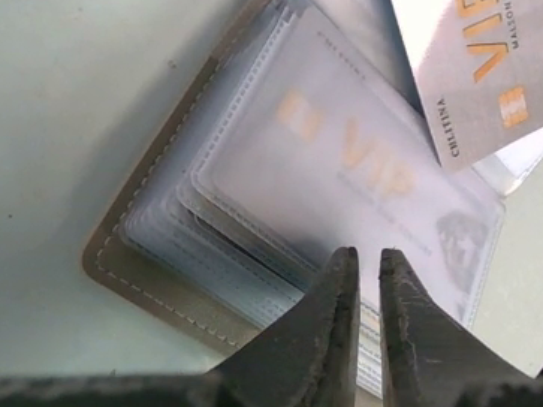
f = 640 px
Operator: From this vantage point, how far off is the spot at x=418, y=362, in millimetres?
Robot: About 80 mm.
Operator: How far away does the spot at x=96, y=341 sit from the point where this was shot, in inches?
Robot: About 5.8 in.
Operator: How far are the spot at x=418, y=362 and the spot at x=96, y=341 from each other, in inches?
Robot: About 3.4 in.
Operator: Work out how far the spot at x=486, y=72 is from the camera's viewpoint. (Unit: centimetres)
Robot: About 16.9 cm.
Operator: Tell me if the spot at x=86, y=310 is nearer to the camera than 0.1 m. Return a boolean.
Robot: False
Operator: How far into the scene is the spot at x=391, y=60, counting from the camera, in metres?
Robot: About 0.166 m.
